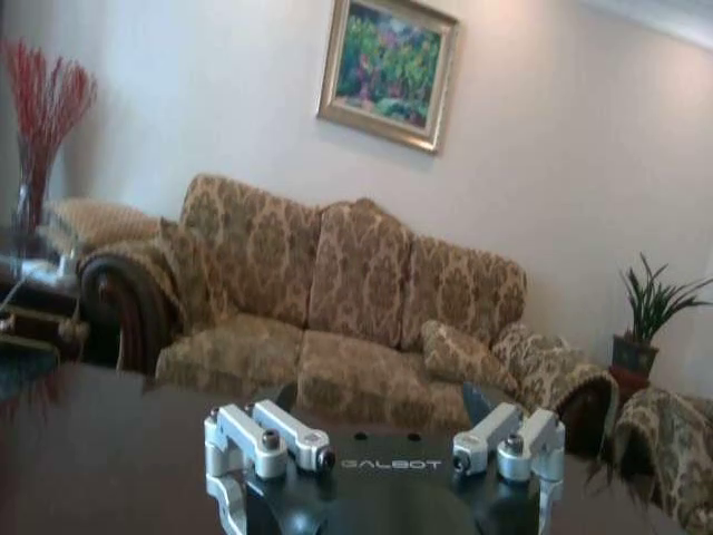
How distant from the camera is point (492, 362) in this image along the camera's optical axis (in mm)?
1726

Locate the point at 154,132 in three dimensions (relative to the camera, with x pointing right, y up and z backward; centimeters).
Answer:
(-124.0, 62.0, -215.2)

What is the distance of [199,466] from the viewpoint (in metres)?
0.712

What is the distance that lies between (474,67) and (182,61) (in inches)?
71.29

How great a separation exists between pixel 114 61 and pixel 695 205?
394.2 cm

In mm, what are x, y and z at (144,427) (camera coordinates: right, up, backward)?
(-474, -258, -783)

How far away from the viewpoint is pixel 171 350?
137.1 centimetres

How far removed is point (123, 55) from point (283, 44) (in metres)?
0.932

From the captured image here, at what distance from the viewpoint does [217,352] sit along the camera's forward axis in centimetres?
139.8

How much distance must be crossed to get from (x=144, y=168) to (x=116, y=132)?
21.8cm

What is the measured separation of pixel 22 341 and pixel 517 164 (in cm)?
268.5

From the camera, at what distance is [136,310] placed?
1350 millimetres

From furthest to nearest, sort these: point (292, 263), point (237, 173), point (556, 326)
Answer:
point (556, 326)
point (237, 173)
point (292, 263)

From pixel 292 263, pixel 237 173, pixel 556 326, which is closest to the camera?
pixel 292 263

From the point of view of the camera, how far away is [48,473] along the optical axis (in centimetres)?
61.2

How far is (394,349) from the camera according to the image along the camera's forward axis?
2015mm

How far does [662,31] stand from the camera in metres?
2.451

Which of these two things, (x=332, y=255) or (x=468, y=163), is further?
(x=468, y=163)

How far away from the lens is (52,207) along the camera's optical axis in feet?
5.680

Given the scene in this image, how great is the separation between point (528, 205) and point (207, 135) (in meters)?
2.111

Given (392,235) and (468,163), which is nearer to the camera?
(392,235)

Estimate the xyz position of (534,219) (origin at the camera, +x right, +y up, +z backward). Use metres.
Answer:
(1.186, 0.263, -2.465)

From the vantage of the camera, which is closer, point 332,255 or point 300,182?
point 332,255
